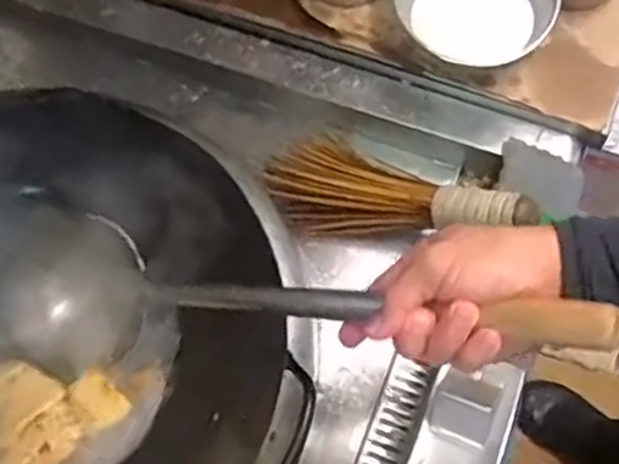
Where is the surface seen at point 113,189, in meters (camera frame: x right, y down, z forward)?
(-0.171, -0.039, 0.673)

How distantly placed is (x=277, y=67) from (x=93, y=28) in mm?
229

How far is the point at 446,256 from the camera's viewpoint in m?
0.43

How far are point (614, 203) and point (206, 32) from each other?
0.84 metres

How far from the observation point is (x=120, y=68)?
0.90m

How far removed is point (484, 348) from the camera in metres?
0.43

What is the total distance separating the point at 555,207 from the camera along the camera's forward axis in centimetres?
76.1

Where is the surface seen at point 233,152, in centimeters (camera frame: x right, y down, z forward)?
(-8.6, -9.4, 86.4)

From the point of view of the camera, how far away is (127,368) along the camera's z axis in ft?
2.27

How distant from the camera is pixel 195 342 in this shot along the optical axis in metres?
0.71

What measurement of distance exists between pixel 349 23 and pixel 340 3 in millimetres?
29

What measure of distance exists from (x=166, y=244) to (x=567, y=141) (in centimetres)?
43.0

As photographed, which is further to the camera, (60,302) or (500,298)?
(60,302)

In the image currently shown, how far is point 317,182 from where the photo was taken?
30.87 inches

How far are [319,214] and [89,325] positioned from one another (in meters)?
0.25

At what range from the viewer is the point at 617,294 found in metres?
0.42

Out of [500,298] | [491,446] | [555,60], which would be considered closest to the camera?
[500,298]

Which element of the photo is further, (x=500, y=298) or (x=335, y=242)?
(x=335, y=242)

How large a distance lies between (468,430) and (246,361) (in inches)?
8.21

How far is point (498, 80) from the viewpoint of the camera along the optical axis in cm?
75.9

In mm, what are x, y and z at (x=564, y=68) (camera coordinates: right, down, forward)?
(280, -179, 761)

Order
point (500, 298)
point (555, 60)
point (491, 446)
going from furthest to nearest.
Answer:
point (555, 60), point (491, 446), point (500, 298)

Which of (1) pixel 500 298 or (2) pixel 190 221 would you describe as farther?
(2) pixel 190 221
